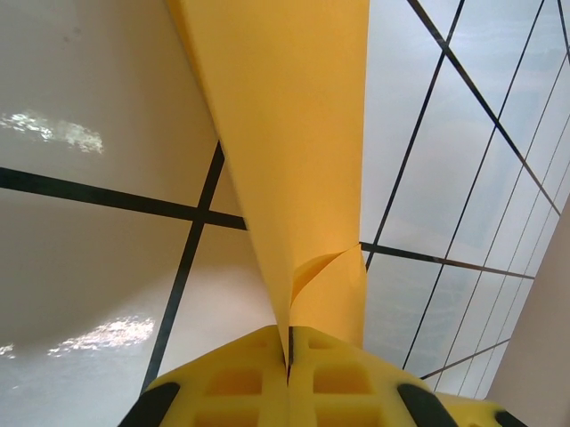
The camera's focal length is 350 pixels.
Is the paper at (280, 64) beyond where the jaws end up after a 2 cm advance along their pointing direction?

Yes.

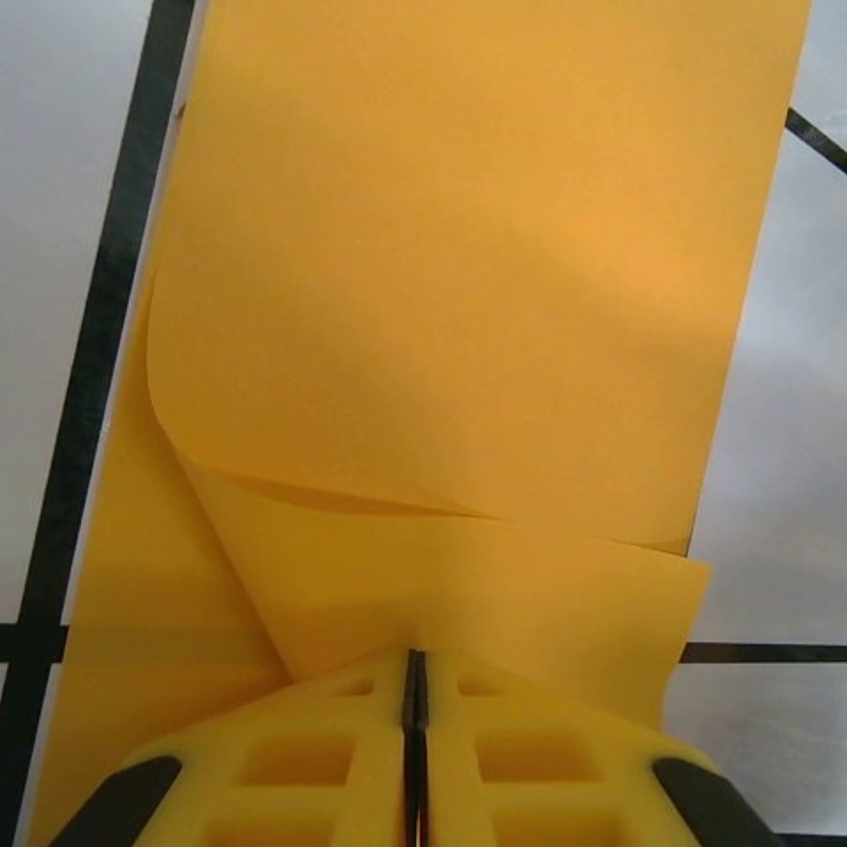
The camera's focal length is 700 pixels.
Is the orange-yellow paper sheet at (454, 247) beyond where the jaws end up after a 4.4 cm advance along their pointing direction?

No.

